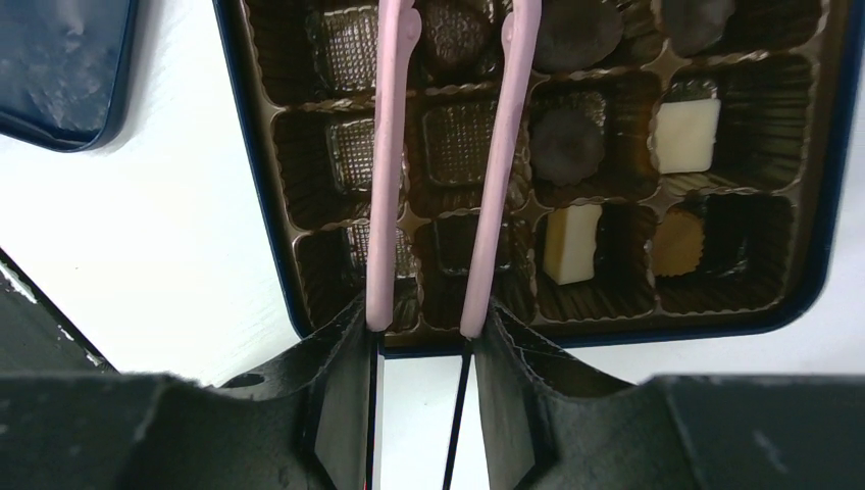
**If the image were flipped horizontally, which would be further left, the brown compartment insert at <733, 283> or the lid at <64, 36>?**
the brown compartment insert

**Which way should I push the chocolate at <580, 30> to get it closer to the lid at <64, 36>: right or left, from the camera's view?**
left

**If objects in the photo were listed from top to bottom, which of the brown compartment insert at <733, 283> or the lid at <64, 36> would come later?**
the brown compartment insert

**If I want a cropped picture showing the brown compartment insert at <733, 283> without the chocolate at <580, 30>, should I cut from the left or right side?**
left

**Would a line sliding down from the top of the photo reach the lid at <64, 36> before the brown compartment insert at <733, 283>?**
yes

